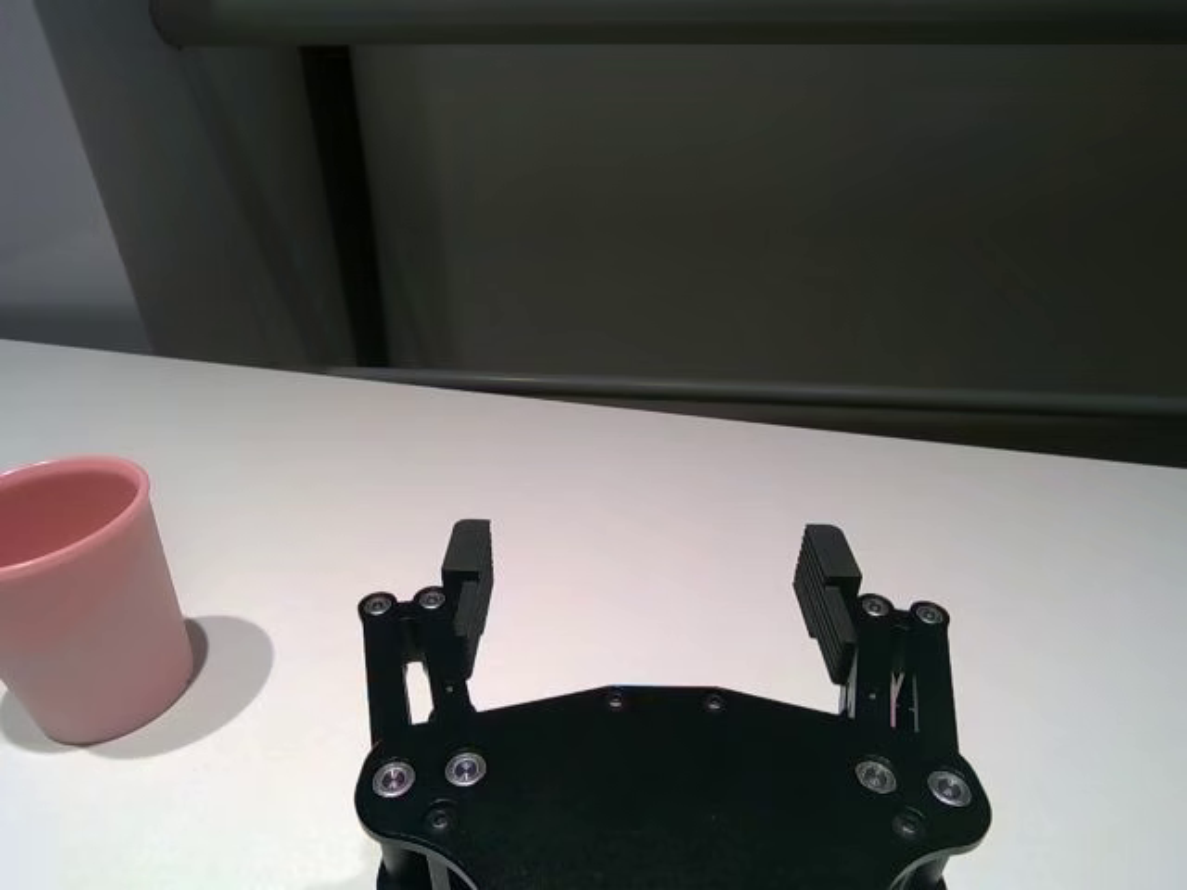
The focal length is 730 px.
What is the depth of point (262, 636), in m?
0.30
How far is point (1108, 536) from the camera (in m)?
0.36
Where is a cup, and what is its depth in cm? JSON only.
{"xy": [80, 594], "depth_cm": 22.9}
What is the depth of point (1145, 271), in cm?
83.5
